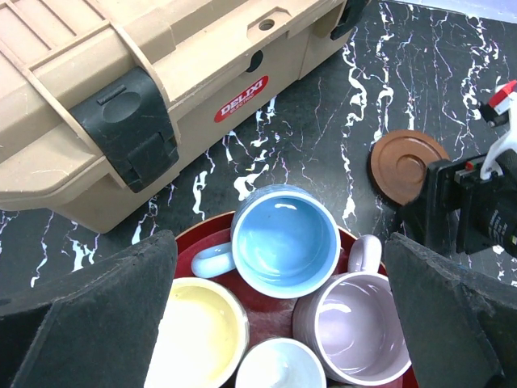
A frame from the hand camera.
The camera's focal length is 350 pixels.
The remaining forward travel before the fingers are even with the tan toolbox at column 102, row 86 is 10.0 cm.
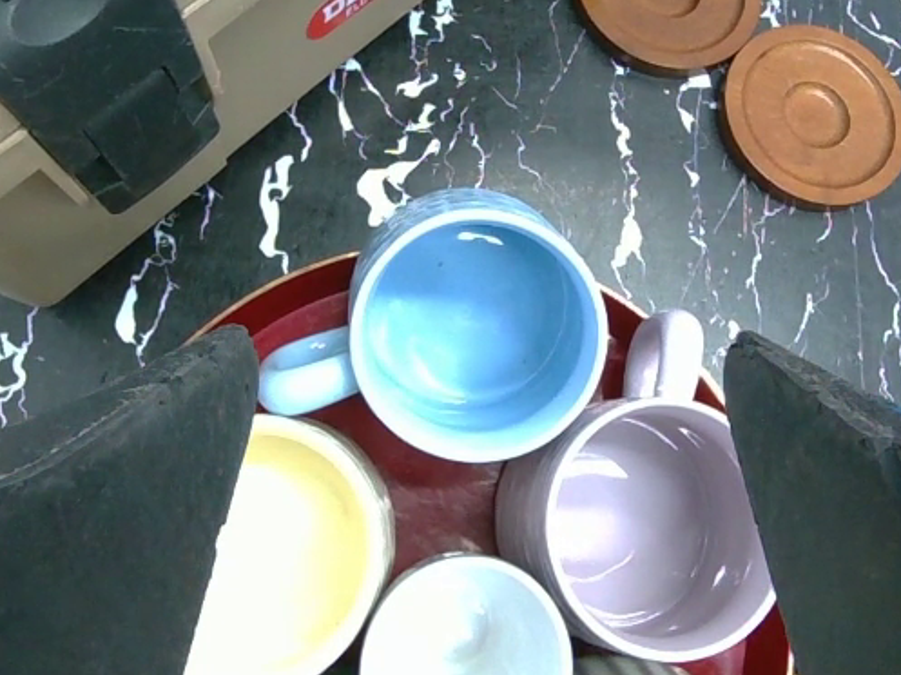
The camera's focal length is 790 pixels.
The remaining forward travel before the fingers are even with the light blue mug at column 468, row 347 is 10.4 cm.
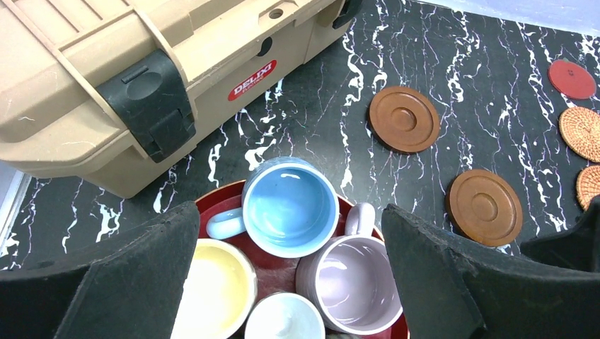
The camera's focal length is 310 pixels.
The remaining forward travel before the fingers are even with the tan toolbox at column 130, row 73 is 9.2 cm.
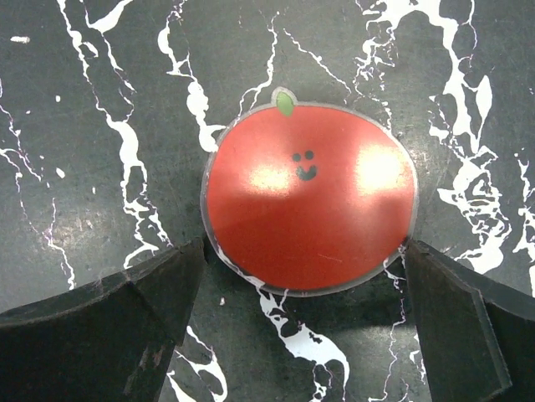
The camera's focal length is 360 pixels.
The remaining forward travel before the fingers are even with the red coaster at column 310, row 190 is 1.4 cm.
